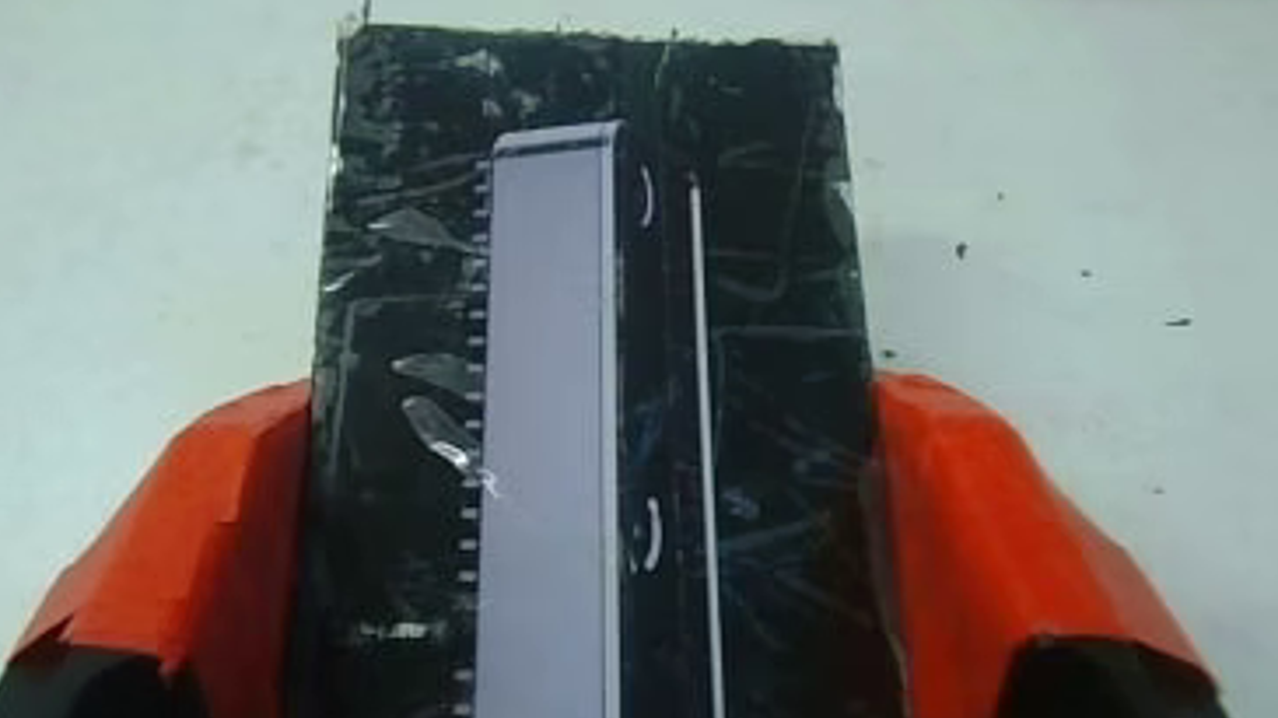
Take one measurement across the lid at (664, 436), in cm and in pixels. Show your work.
Physical size ≈ 5.9 cm
Edges: (314, 421), (874, 445)
Apparent size = √((874 - 314)² + (445 - 421)²) = 561 px
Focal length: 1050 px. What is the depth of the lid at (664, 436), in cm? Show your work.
Distance from the camera = focal length · physical size / apparent size = 1050 · 5.9 / 561 = 11.0 cm
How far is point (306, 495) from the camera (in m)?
0.108
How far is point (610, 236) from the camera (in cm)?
11.8
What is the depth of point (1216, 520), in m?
0.130
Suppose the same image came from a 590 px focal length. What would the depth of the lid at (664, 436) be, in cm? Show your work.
Distance from the camera = focal length · physical size / apparent size = 590 · 5.9 / 561 = 6.2 cm
